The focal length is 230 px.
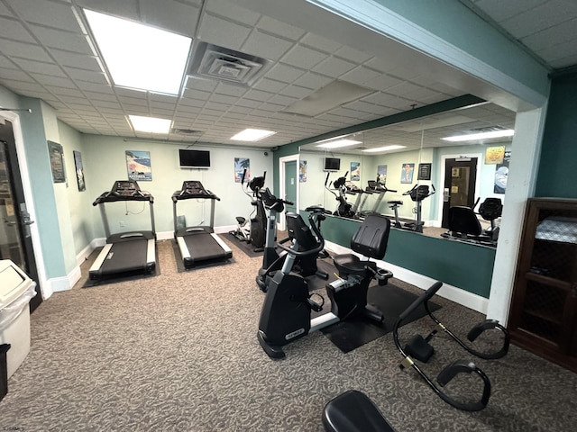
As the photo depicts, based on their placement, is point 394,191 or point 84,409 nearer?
point 84,409

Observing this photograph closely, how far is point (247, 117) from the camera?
3.72 meters

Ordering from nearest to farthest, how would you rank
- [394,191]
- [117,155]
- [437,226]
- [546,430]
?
[546,430], [437,226], [394,191], [117,155]

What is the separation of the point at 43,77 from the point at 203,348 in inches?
119

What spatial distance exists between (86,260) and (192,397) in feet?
14.0

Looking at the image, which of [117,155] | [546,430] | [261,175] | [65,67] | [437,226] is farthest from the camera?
[261,175]

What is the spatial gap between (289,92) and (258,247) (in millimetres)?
3278

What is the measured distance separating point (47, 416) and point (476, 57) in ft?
11.8

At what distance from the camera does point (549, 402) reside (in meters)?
1.62

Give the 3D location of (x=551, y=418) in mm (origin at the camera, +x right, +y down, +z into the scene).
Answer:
(1710, 1323, 1513)

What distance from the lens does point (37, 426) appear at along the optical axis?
146cm

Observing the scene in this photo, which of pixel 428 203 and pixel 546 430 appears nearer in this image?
pixel 546 430

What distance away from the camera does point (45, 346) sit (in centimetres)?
215

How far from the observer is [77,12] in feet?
4.58

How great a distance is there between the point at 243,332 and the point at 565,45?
3.52 m

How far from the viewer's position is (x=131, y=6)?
1355mm

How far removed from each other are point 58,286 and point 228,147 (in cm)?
459

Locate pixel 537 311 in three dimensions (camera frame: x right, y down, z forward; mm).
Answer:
(2287, 881, 2133)

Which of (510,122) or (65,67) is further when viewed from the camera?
(510,122)

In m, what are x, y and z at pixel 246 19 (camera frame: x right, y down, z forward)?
(-0.27, -1.25, 1.47)

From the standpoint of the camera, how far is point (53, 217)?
303 centimetres

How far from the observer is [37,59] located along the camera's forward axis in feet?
6.34

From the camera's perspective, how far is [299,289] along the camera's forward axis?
6.98 feet
